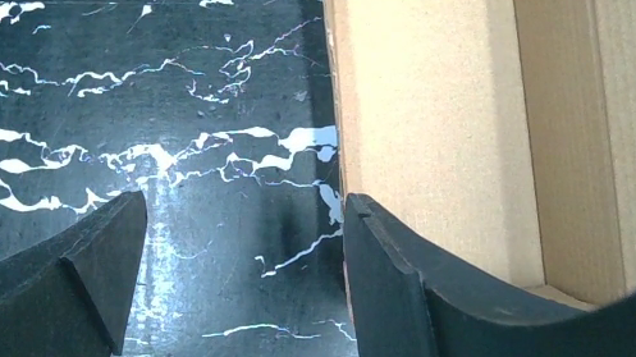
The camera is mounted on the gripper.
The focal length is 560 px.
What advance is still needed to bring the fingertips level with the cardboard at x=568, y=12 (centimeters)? around 10.4 cm
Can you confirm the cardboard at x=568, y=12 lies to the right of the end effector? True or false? true
